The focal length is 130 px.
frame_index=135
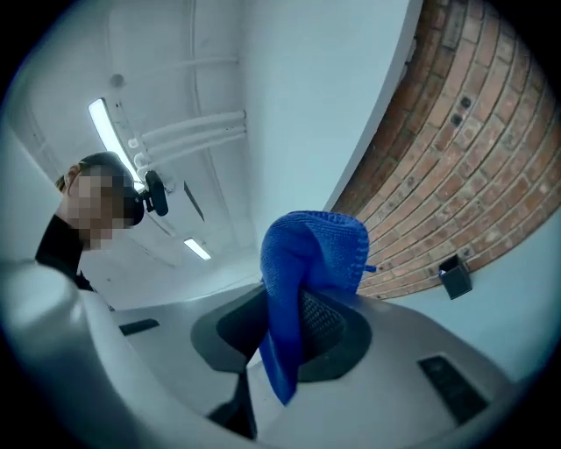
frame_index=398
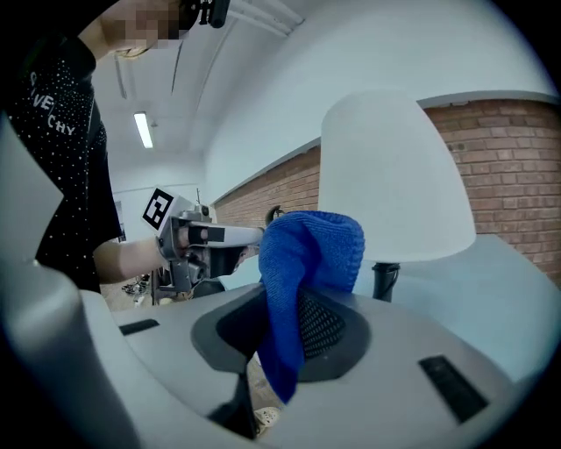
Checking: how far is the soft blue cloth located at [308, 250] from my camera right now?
9.9 cm
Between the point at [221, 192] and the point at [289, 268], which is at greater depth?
The point at [221, 192]
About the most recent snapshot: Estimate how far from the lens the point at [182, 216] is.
16.3 cm
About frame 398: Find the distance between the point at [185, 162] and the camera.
319.4 cm
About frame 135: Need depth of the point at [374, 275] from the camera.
70.1 cm
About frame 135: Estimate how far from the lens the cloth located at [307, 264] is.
9.9 cm
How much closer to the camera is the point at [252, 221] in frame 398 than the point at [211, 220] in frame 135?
96.7 cm
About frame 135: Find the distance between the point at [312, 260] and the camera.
9.9 cm
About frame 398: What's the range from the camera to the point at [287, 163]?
124.8 cm
